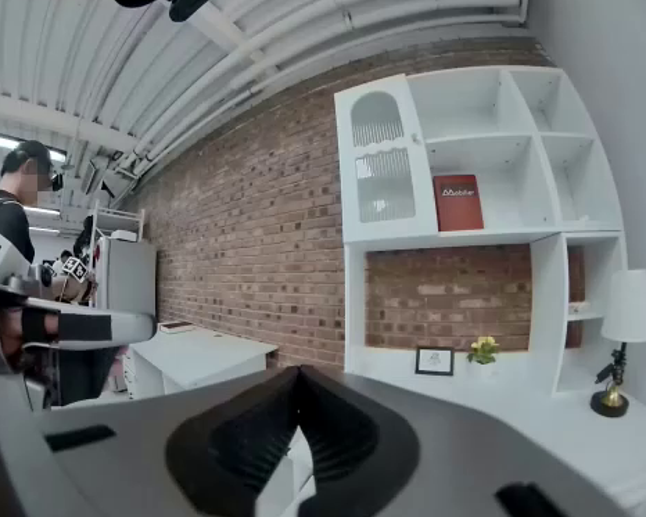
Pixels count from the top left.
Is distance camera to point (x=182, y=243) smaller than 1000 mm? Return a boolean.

false

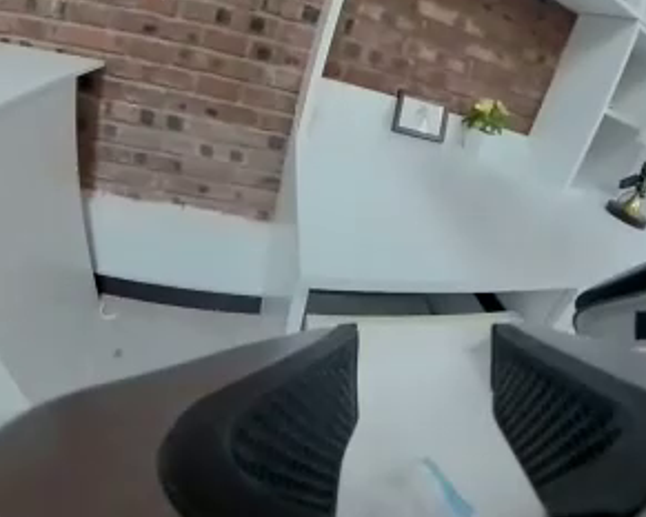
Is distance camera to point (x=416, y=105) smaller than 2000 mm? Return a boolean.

true

